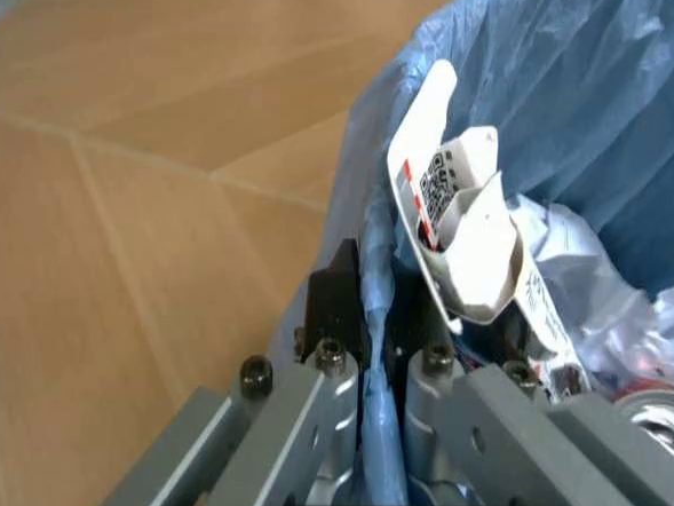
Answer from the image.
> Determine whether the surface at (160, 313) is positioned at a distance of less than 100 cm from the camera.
yes
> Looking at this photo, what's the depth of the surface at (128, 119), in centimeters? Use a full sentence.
The camera sees the surface at (128, 119) at a depth of 52.8 cm.
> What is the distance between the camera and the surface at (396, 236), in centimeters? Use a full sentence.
In camera coordinates, the surface at (396, 236) has a depth of 11.4 cm.
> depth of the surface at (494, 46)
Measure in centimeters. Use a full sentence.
The camera sees the surface at (494, 46) at a depth of 17.1 cm.
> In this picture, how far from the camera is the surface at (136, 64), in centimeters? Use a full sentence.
From the viewpoint of this photo, the surface at (136, 64) is 58.0 cm away.
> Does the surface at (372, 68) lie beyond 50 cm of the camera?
yes
